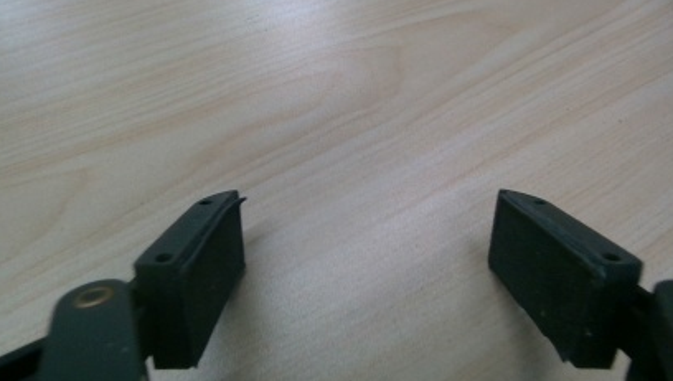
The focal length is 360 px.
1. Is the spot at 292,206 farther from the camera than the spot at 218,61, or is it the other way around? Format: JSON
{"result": "spot at 218,61"}
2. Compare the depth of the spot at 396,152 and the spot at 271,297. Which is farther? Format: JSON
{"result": "spot at 396,152"}
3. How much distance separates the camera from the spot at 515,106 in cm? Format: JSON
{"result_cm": 14.9}
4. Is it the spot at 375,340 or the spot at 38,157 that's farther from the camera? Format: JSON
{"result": "spot at 38,157"}
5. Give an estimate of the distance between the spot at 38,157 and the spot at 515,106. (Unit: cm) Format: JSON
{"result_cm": 19.0}
